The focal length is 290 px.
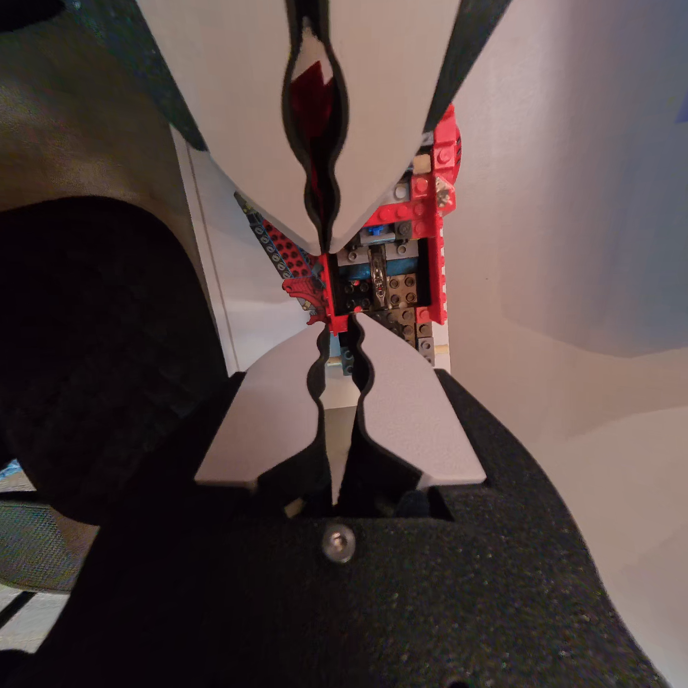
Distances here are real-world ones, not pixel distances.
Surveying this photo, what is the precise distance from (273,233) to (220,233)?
0.03 metres

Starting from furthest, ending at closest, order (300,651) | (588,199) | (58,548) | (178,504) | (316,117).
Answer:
1. (58,548)
2. (588,199)
3. (316,117)
4. (178,504)
5. (300,651)

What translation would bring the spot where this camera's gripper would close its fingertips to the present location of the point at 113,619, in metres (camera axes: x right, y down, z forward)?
(-0.032, 0.050, -0.102)

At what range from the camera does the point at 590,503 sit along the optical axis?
0.18 m

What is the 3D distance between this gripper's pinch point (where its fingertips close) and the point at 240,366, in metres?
0.07

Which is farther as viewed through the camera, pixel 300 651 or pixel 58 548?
pixel 58 548

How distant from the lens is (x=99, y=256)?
0.14m

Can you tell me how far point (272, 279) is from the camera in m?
0.16

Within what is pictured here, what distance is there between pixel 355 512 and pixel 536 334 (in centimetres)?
15.1

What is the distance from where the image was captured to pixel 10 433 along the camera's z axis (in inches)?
6.26

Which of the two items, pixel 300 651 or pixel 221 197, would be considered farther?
pixel 221 197

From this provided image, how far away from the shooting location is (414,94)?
7.0 cm

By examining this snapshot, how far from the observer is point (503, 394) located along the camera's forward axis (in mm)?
170

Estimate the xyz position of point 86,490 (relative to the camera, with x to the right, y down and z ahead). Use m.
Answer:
(-0.149, 0.085, 0.167)

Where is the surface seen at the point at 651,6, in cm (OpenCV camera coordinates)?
(13.4, -14.7, 12.6)

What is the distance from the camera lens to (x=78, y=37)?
0.437ft

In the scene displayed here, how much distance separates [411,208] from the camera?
5.15 inches

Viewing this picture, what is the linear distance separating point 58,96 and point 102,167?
3.4 centimetres

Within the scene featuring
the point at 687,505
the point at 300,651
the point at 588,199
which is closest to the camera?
the point at 300,651

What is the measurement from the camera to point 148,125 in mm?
141

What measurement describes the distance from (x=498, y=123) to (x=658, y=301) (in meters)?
0.13

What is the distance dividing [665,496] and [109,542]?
284 mm

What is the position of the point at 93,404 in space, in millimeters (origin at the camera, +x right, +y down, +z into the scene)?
(-134, 32, 155)

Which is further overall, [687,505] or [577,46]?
[687,505]

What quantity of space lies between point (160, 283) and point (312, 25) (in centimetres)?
12.3

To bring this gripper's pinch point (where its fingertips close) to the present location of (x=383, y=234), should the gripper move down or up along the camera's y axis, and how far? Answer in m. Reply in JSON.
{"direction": "up", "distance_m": 0.041}

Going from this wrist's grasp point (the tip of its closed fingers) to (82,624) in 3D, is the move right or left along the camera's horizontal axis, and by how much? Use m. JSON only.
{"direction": "left", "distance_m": 0.039}
